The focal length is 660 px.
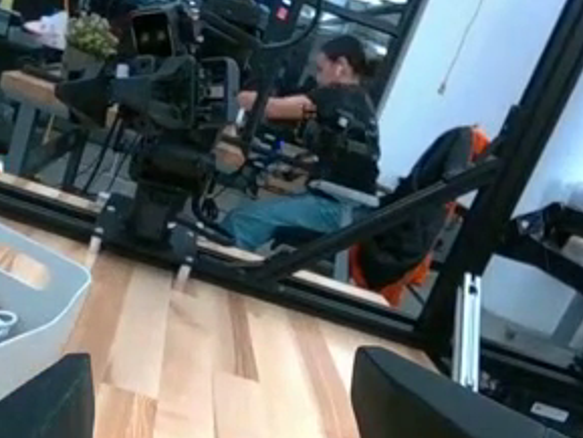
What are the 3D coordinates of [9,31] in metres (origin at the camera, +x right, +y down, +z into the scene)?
(-1.667, -1.121, 3.699)

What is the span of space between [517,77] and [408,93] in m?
0.64

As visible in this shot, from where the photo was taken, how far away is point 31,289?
0.44m

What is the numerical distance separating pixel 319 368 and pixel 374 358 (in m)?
0.56

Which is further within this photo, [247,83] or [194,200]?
[194,200]

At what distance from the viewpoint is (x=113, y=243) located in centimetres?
72.5

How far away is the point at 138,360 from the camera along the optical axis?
51.4 cm

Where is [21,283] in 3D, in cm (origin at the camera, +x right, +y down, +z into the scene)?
(-19.5, 4.6, 44.4)

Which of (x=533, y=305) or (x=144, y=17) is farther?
(x=533, y=305)

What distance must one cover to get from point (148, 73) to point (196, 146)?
15.4 centimetres

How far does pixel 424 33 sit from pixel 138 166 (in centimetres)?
418.7

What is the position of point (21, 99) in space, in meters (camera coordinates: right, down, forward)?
(-0.808, -0.361, 1.870)

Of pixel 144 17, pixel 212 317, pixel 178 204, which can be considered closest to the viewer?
pixel 144 17

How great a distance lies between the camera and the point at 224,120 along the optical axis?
1.888 feet

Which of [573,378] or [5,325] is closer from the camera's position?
[5,325]

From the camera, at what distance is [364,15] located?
4.89 metres

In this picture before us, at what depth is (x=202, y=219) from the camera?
0.83 meters

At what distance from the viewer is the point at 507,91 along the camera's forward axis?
4.43m

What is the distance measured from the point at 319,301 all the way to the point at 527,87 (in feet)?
1.07

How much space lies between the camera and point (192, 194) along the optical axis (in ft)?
2.46

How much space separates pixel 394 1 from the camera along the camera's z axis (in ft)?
15.87

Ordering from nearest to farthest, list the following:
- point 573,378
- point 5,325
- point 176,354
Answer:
point 5,325
point 176,354
point 573,378

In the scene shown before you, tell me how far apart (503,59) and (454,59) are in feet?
0.93
